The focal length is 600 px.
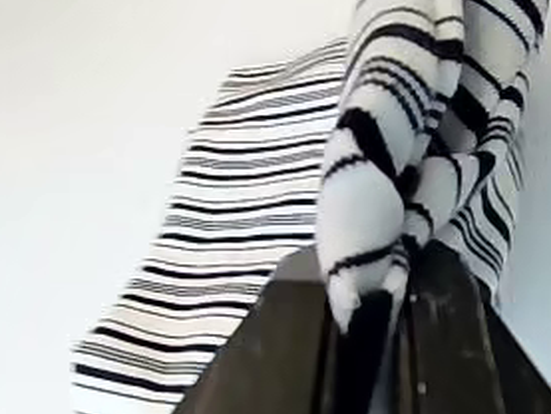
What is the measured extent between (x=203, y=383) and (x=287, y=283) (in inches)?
0.65

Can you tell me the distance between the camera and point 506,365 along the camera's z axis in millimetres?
61

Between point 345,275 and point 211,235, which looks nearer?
point 345,275

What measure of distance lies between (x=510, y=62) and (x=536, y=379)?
0.072 m

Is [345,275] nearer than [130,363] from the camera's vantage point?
Yes

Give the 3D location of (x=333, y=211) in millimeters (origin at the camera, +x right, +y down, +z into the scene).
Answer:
(7, 1, 75)

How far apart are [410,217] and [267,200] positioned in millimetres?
206

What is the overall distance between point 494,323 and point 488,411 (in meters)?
0.012

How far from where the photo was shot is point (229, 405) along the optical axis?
63 millimetres

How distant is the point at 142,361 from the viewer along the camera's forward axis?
0.845 feet

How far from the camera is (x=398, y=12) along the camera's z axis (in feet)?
0.298

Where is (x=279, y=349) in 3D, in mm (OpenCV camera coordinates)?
(1, 16, 67)

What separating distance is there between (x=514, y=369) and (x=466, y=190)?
4.2cm

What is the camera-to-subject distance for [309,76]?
1.094 ft

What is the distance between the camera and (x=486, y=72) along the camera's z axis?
107 mm

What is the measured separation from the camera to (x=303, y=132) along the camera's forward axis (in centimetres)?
30.4

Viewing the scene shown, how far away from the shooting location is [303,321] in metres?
0.070

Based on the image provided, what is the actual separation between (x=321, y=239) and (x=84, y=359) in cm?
22.4

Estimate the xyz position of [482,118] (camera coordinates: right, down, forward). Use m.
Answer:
(0.037, -0.016, 0.104)

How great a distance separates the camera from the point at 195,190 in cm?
32.1
